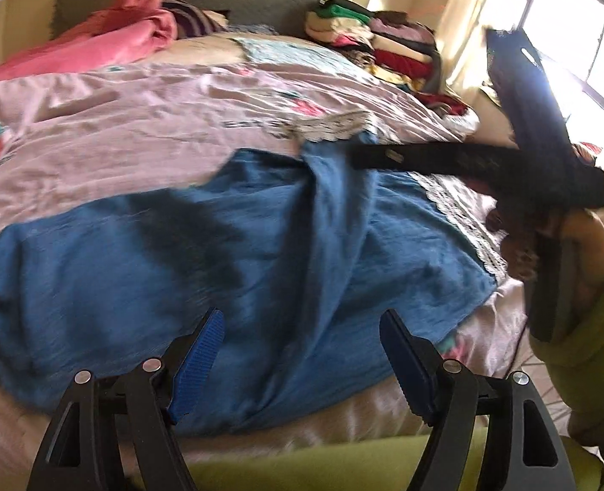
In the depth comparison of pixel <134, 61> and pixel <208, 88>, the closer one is pixel <208, 88>.
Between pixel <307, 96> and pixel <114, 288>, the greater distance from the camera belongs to pixel <307, 96>.
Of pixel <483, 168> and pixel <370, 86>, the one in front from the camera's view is pixel <483, 168>.
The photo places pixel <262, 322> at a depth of 14.5 centimetres.
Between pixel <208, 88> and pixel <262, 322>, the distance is 40.9 centimetres.
